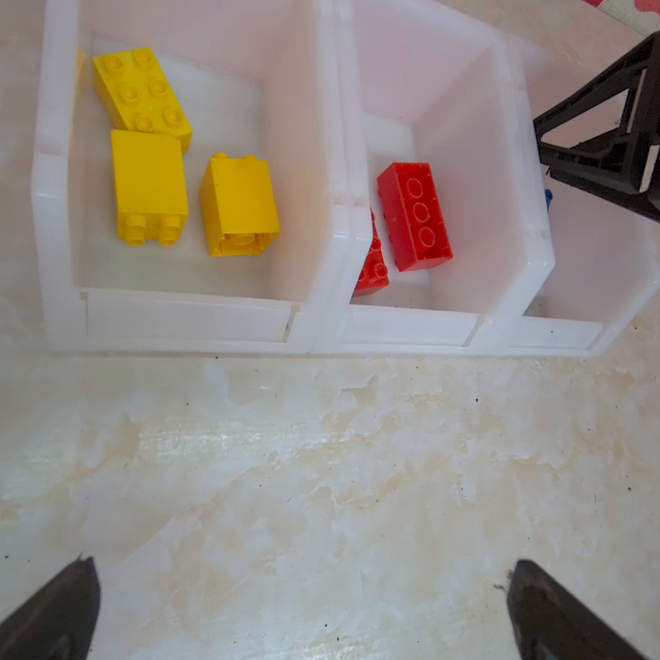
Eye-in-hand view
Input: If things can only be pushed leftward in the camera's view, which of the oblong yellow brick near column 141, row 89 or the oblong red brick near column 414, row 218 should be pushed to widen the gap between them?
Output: The oblong yellow brick.
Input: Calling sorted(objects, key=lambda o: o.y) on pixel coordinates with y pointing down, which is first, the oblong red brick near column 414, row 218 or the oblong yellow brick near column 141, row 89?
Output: The oblong yellow brick.
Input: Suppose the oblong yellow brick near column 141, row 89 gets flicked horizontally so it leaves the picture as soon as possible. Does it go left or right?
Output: Left.
